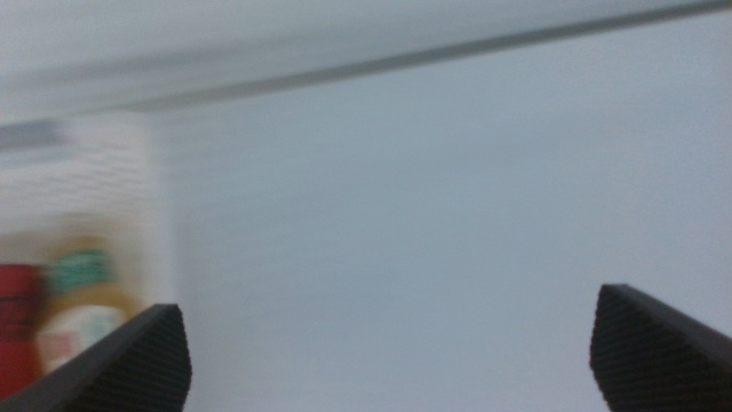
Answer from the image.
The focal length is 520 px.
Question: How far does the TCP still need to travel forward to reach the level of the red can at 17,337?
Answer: 19.9 centimetres.

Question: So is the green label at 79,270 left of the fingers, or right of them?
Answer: Left.

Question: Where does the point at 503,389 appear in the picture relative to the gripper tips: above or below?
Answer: Below.

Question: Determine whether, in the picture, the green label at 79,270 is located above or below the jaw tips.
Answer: Above.

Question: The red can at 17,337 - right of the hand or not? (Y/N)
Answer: N.

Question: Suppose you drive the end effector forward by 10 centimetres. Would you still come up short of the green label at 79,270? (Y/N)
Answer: Y.

